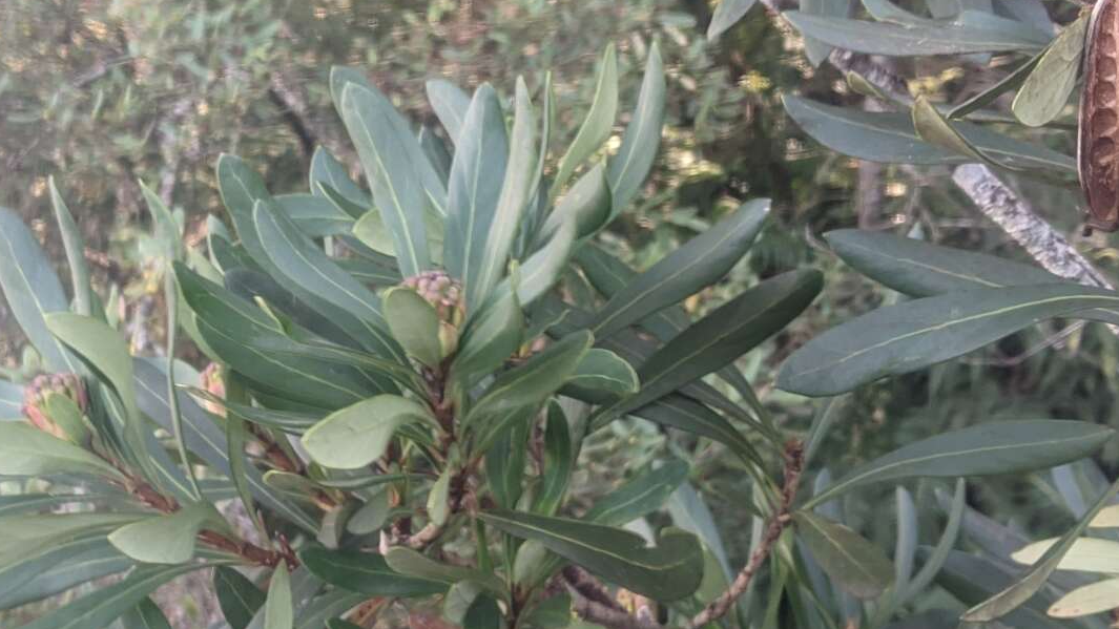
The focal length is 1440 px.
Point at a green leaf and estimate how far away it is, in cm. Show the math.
Location: (932, 335)
Edges: (782, 374), (1104, 292)
Apparent size = sqrt((1104 - 782)^2 + (374 - 292)^2) = 332 px
Physical size ≈ 7.5 cm
Distance from the camera = focal length * physical size / apparent size = 1440 * 7.5 / 332 = 32.5 cm
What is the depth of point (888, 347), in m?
0.326
